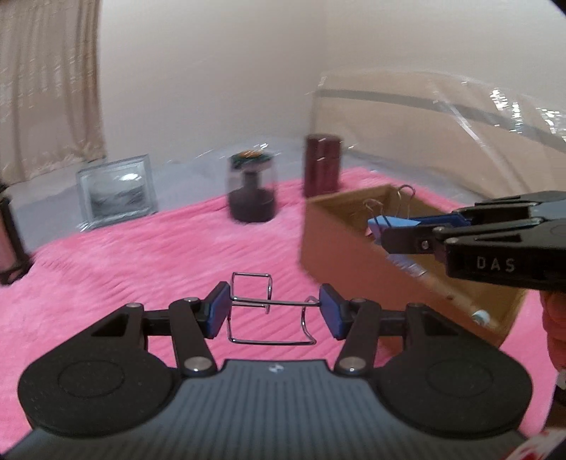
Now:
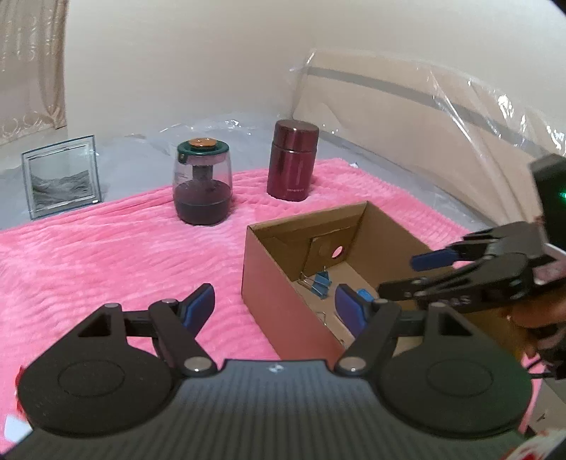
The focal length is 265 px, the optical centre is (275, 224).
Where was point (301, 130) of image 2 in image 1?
[328, 140]
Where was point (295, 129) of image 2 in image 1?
[323, 139]
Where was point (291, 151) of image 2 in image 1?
[322, 158]
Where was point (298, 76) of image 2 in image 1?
[313, 99]
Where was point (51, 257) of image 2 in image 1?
[119, 253]
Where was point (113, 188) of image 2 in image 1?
[165, 202]
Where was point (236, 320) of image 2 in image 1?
[298, 281]
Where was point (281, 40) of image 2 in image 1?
[294, 67]
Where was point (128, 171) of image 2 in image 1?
[175, 189]
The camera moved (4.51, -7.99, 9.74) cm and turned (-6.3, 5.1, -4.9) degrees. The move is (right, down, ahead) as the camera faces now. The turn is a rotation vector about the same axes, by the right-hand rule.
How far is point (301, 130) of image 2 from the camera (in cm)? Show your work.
Match in image 1: (328, 140)
Lens distortion: small
Corrected for the turn = (328, 140) rotated by (6.3, -5.1, 4.9) degrees = (314, 112)
Shift in y = 112 − 130 = -18 px
Pixels from centre = 112 − 224 = -112 px
Depth = (focal length × move down − pixels from centre × move ahead) ÷ shift = (265 × (-7.99) − (-112) × 9.74) ÷ (-18) = (-2117.35 − (-1090.88)) ÷ (-18) = -1026.47 ÷ (-18) = 57.0 cm
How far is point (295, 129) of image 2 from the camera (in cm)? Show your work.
Match in image 1: (323, 139)
Lens distortion: small
Corrected for the turn = (323, 139) rotated by (6.3, -5.1, 4.9) degrees = (309, 111)
Shift in y = 111 − 129 = -18 px
Pixels from centre = 111 − 224 = -113 px
Depth = (focal length × move down − pixels from centre × move ahead) ÷ shift = (265 × (-7.99) − (-113) × 9.74) ÷ (-18) = (-2117.35 − (-1100.62)) ÷ (-18) = -1016.73 ÷ (-18) = 56.5 cm
